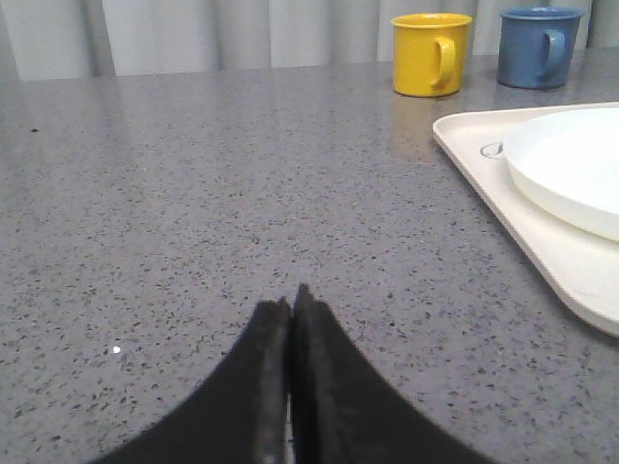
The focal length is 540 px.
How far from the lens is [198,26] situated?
2.130ft

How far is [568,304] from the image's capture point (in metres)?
0.22

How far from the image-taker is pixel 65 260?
0.931 ft

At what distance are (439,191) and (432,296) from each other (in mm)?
113

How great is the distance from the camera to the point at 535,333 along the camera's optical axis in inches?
8.65

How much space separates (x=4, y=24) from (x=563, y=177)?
641 millimetres

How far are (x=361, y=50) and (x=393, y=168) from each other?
36.8 cm

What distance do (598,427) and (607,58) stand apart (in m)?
0.59

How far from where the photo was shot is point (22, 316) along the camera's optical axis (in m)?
0.24

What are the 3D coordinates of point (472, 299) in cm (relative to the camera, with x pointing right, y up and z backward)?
(7.1, -3.0, -24.0)

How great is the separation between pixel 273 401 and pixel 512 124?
408 mm

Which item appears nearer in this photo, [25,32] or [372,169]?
[372,169]

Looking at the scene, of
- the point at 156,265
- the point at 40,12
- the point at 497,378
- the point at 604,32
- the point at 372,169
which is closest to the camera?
the point at 497,378

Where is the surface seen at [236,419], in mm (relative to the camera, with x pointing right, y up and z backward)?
(-9, -23, -68)

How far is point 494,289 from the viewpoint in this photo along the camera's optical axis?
0.25 metres

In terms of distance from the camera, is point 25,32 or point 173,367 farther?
point 25,32

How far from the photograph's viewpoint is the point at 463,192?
1.103 feet

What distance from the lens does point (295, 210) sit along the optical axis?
12.69 inches

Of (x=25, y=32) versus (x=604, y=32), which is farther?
(x=604, y=32)

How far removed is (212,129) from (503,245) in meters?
0.28

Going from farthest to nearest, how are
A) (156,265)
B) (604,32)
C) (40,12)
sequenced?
(604,32), (40,12), (156,265)

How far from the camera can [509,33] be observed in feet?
1.74

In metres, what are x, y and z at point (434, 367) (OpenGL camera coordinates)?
(0.047, -0.051, -0.205)
